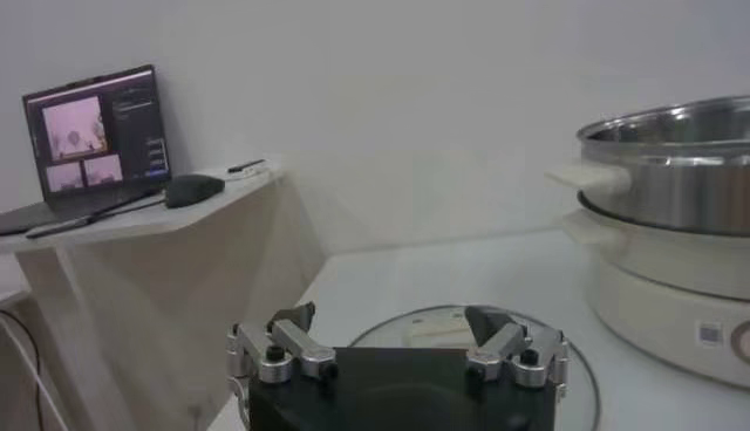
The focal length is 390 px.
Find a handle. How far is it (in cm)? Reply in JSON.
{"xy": [598, 178], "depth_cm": 34.2}
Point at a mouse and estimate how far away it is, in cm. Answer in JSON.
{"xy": [193, 187], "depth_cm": 57.5}
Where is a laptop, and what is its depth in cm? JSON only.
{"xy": [95, 117], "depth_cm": 82.7}
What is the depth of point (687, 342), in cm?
34.1
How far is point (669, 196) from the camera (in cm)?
31.5
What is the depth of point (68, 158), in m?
0.86
